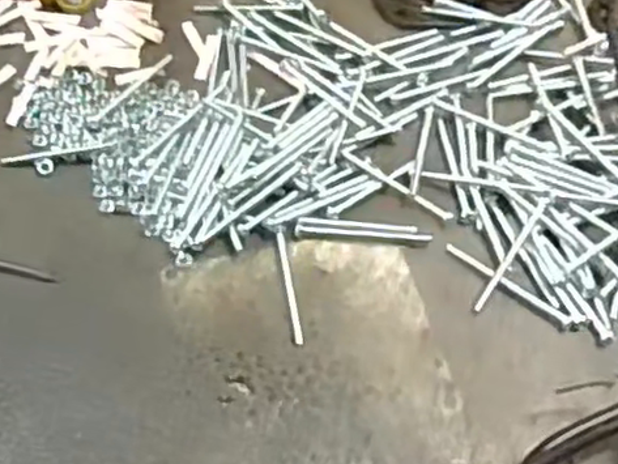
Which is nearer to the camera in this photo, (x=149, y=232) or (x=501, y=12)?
(x=149, y=232)

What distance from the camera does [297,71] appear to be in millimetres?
404

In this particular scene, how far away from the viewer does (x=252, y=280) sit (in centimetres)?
34.8

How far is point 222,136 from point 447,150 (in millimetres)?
104

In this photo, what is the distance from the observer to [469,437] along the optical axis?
1.052ft

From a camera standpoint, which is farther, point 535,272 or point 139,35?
point 139,35

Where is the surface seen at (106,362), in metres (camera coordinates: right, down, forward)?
(-0.082, 0.052, 0.324)

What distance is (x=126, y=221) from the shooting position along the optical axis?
359mm

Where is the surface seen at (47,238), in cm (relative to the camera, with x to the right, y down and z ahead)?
(-11.6, 0.3, 35.4)

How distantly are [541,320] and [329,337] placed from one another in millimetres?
87

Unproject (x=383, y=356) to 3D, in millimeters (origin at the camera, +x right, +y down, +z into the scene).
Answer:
(27, 49, 332)

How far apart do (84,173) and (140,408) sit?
119mm

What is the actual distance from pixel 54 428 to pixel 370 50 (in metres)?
0.237

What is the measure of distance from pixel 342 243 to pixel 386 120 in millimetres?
71

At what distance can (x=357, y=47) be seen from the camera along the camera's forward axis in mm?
420

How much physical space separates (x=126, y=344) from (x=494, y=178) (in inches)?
6.98

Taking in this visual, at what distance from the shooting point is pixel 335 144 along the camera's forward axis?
38.1 centimetres

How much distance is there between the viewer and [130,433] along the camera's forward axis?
30.6 centimetres

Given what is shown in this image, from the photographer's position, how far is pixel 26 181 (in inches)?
14.47

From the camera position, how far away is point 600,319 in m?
0.351
